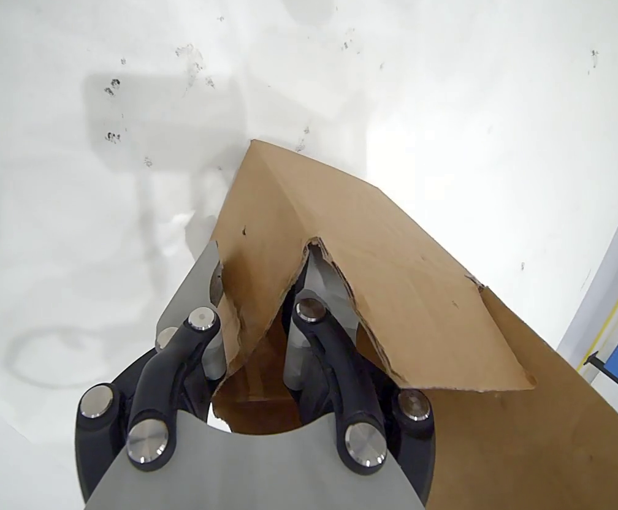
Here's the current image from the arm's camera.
Prompt: How far does the camera sit from the spot at [335, 311] (millimetres)? Just the number.
Response: 93

Prompt: Find the distance between the spot at [238, 64] and the camera. [millimetres] Just the number.
Response: 124

Prompt: Looking at this photo, what's the depth of the spot at [415, 61] (millimetres)? Just the number.
Response: 156

Prompt: Which is more close to camera, the spot at [396, 133] or the spot at [78, 111]?
Response: spot at [78, 111]

Prompt: How far is the spot at [256, 227] from the spot at [238, 64] (millimetres)? Just the number.
Response: 76

Prompt: Along the viewing direction, how far away is the spot at [256, 227] (millimetres)? Just the number.
Response: 115

Prompt: From the camera, how far is the spot at [382, 189] (millimetres)? Just the number.
Response: 191

Prompt: How far is it from the spot at [78, 111] over to the spot at [382, 189] (millimetres)? Just the number.
Response: 166

